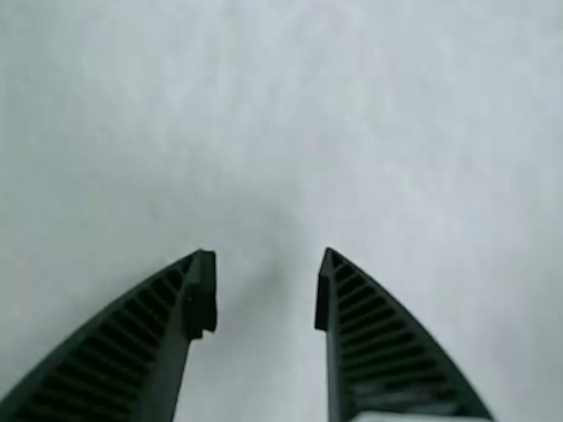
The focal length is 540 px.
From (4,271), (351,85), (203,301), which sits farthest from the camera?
(351,85)

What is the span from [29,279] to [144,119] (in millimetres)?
61

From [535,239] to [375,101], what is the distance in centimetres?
7.3

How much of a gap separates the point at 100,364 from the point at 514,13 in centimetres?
17.7

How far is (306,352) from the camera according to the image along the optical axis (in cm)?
18.4

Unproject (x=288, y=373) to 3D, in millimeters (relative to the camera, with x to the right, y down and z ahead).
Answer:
(2, 53, 182)

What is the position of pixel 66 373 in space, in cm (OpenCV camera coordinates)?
(-3.6, 2.8, 9.1)

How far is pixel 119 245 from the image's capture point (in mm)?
169

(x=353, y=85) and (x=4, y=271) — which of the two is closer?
(x=4, y=271)

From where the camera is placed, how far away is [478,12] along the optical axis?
0.631 ft

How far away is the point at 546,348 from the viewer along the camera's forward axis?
199 mm

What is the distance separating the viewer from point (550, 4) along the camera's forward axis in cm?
19.4

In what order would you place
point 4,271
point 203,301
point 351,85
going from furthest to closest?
point 351,85 > point 4,271 > point 203,301

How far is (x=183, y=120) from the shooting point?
17.3 centimetres

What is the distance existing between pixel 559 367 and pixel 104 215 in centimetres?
16.4

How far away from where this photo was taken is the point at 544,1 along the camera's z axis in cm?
19.3

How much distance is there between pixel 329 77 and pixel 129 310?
111mm

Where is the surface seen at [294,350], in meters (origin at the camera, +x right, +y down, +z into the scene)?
(0.004, 0.046, 0.183)

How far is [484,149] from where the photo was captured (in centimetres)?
19.5

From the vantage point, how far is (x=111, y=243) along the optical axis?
16.8cm

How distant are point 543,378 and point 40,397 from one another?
17.4 cm

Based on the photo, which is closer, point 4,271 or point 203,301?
point 203,301

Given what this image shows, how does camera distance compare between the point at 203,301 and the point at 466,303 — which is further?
the point at 466,303
